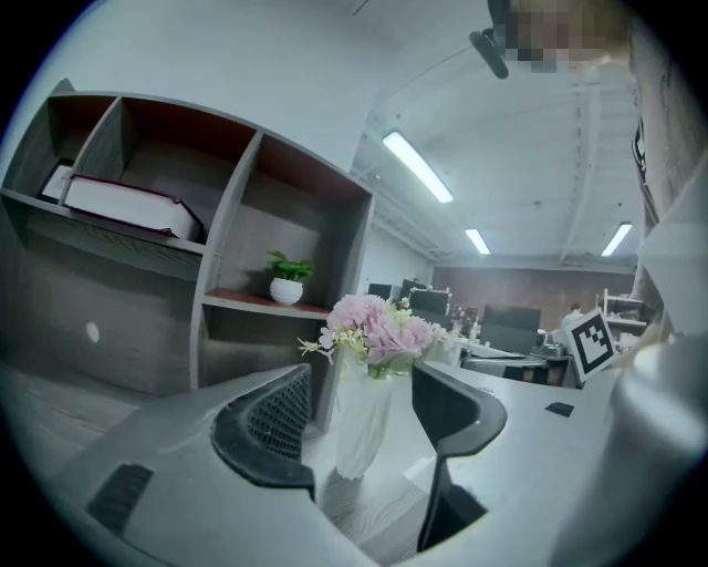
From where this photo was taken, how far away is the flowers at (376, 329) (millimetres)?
Around 188mm
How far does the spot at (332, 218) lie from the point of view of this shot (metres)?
Around 0.435m
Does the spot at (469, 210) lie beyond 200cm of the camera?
Yes
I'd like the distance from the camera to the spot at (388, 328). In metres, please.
Around 0.195m
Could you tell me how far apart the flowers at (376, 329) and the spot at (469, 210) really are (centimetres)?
Around 330.8cm
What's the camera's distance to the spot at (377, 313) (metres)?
Around 0.210m
